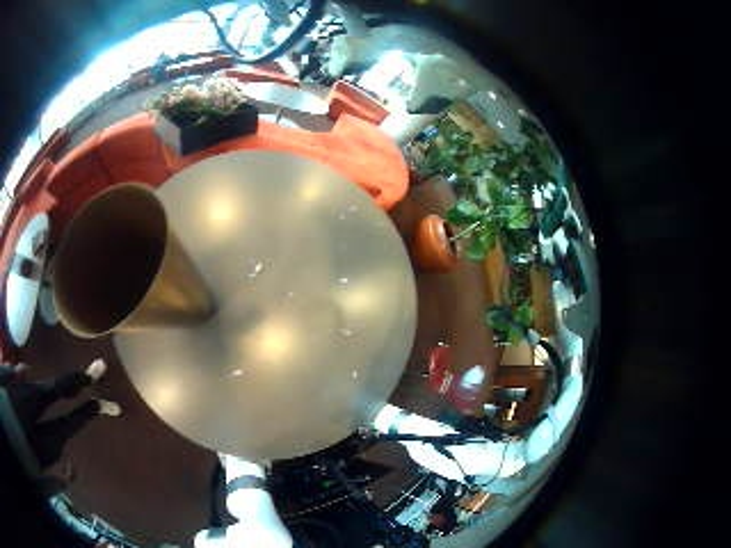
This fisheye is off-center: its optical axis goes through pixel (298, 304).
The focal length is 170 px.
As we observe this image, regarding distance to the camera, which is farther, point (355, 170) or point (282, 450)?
point (355, 170)

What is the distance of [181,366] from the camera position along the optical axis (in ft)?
0.953

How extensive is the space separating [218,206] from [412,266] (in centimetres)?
210.3

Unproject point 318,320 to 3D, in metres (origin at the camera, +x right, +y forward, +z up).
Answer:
(0.052, 0.404, -0.040)

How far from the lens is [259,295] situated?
364 mm

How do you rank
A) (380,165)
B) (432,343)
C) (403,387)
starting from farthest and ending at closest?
(432,343) > (403,387) > (380,165)

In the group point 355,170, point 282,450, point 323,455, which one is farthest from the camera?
point 355,170

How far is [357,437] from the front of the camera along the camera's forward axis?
19.48 inches

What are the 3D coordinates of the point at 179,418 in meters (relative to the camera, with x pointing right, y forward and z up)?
(-0.247, 0.269, -0.242)

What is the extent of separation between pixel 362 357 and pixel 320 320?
161 mm

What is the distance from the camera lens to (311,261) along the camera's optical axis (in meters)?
0.419

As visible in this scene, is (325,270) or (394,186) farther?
(394,186)

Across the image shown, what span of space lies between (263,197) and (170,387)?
0.495 meters

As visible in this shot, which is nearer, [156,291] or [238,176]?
[156,291]

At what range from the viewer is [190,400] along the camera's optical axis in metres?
0.286

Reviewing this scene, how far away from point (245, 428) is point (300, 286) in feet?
1.141

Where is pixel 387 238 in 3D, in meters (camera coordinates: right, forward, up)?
(0.316, 0.532, 0.230)

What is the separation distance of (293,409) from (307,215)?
49.4 centimetres

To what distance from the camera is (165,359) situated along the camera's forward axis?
11.04 inches

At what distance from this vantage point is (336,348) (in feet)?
1.353

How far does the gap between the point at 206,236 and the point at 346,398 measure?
1.716 ft

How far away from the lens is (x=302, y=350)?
15.03 inches

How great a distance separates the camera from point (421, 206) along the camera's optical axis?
2102 millimetres
